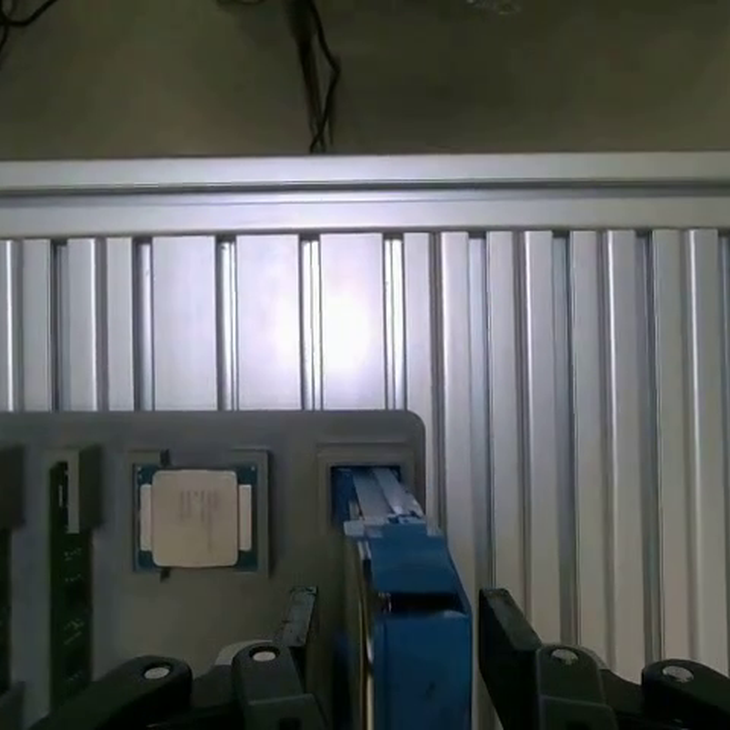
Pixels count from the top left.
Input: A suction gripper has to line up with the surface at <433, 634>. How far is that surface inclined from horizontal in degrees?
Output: roughly 5°
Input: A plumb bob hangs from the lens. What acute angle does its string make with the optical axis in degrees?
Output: roughly 3°
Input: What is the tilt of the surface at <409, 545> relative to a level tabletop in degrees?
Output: roughly 55°
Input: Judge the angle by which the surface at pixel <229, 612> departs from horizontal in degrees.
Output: roughly 1°
